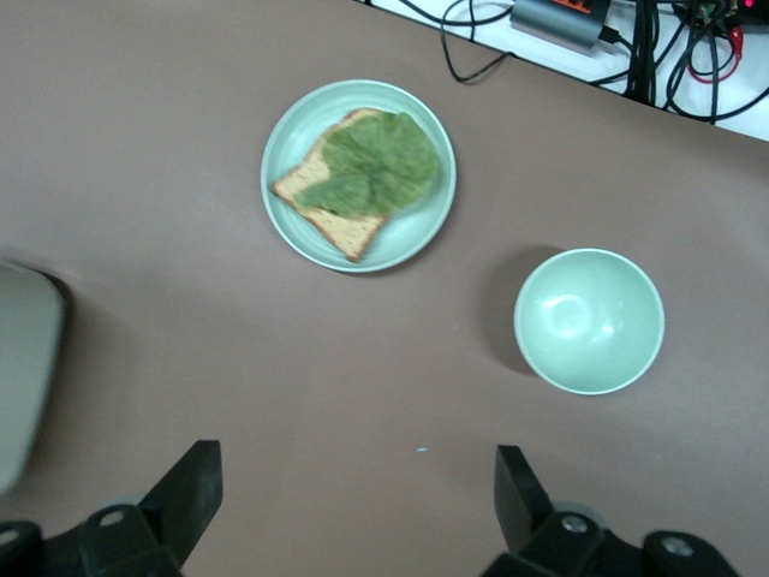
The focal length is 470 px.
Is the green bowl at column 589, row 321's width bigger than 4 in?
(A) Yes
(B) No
(A) Yes
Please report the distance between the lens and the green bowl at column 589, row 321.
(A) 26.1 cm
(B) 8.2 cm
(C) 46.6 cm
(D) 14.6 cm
(C) 46.6 cm
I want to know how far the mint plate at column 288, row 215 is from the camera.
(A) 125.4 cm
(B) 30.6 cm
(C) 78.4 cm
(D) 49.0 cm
(D) 49.0 cm
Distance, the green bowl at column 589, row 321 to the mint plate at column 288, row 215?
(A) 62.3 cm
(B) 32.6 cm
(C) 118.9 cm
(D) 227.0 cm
(B) 32.6 cm
